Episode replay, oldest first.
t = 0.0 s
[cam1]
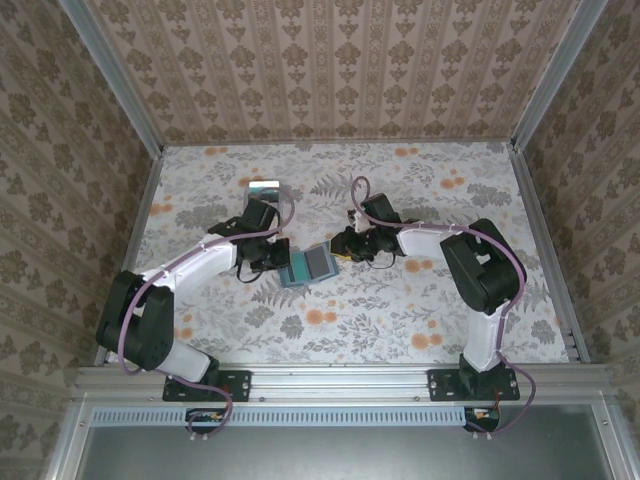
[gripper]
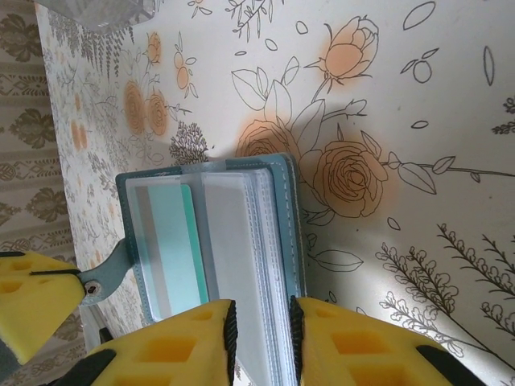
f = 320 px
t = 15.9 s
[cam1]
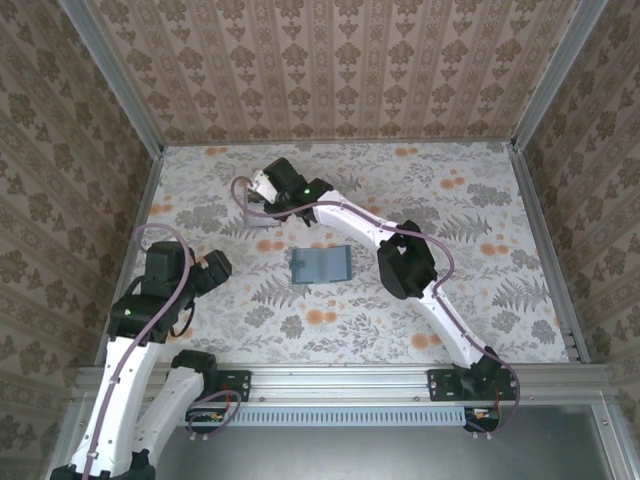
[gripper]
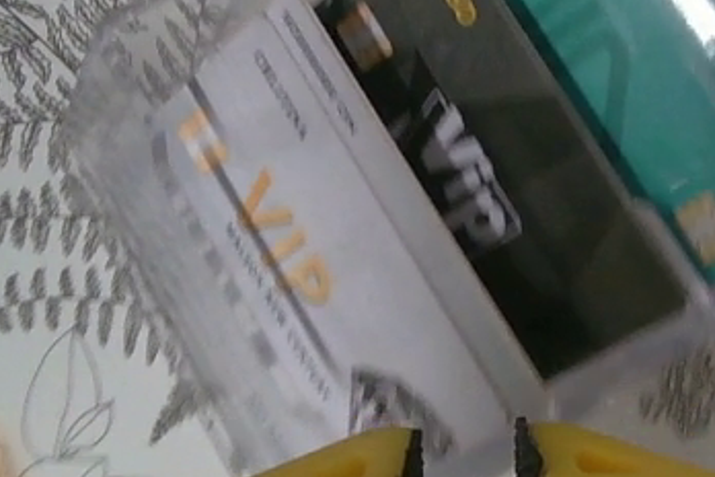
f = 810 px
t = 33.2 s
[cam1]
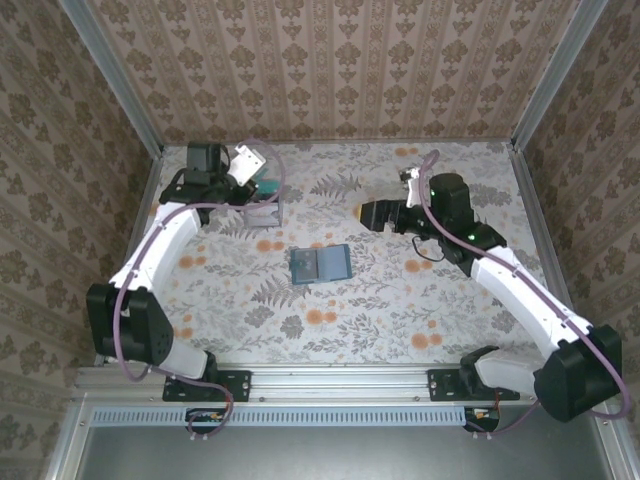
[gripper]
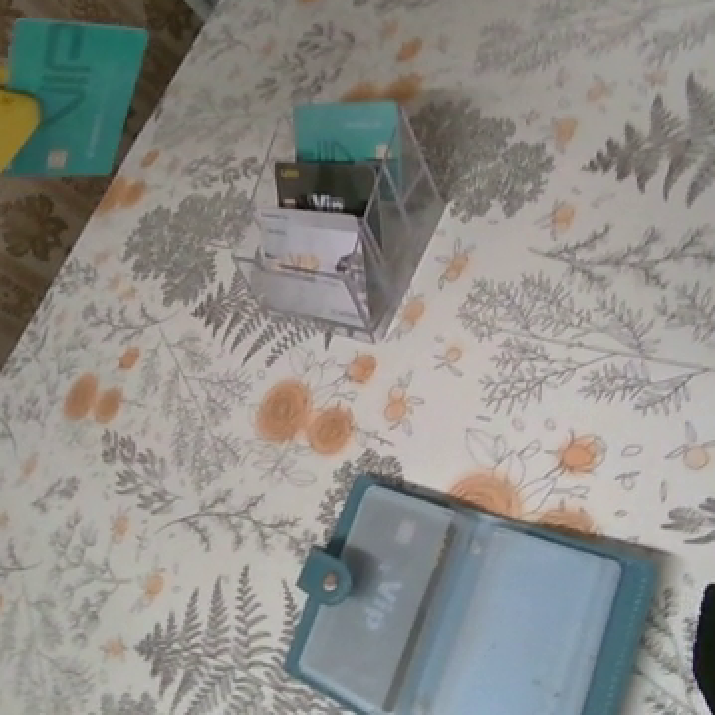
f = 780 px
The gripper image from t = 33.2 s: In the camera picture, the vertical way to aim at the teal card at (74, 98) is up.
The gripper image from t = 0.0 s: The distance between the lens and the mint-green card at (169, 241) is 173mm.
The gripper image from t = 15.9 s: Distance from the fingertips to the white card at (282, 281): 68mm.
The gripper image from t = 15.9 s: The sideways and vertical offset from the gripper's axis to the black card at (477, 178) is 2mm right and 5mm up.
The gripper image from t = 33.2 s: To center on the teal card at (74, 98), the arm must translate left.
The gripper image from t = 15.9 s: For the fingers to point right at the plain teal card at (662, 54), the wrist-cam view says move up.
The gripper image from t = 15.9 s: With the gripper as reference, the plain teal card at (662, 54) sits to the right.
